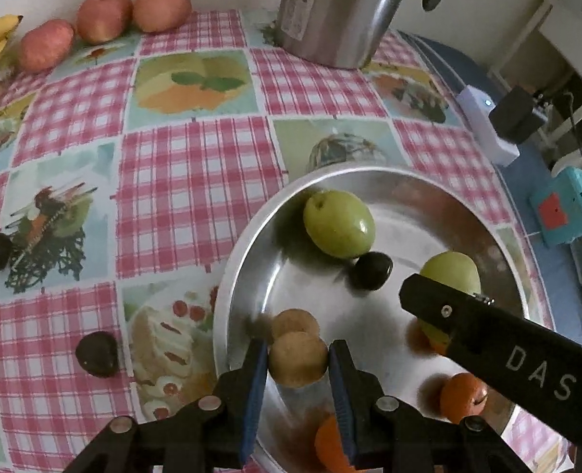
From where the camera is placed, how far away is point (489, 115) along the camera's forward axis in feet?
0.951

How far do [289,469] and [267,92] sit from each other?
28.9 cm

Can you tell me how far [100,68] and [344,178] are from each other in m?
0.292

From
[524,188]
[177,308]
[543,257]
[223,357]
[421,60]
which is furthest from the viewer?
[421,60]

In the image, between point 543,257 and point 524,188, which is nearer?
point 543,257

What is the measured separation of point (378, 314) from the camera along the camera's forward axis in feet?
0.627

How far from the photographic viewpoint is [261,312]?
170 mm

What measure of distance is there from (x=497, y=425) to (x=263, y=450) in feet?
0.570

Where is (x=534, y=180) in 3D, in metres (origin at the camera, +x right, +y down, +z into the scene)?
(0.351, -0.093, 0.316)

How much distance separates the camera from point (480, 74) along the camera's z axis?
0.426m

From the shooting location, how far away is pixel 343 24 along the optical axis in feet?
0.821

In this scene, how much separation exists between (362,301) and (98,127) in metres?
0.260

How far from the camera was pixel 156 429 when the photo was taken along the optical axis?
2.37 inches

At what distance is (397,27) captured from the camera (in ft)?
1.308

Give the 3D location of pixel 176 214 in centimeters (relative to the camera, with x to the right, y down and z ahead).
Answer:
(-7.8, -1.6, 19.1)

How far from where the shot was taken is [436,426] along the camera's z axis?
6.1 cm

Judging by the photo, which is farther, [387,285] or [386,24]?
[386,24]

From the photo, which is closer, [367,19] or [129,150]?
[129,150]

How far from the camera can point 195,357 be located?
0.517ft

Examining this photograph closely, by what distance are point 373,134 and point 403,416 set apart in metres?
0.247

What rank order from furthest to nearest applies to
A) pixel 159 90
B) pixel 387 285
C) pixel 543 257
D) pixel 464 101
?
pixel 464 101
pixel 543 257
pixel 159 90
pixel 387 285

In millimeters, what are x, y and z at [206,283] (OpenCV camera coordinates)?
(-53, 28, 177)

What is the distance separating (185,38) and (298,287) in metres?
0.316
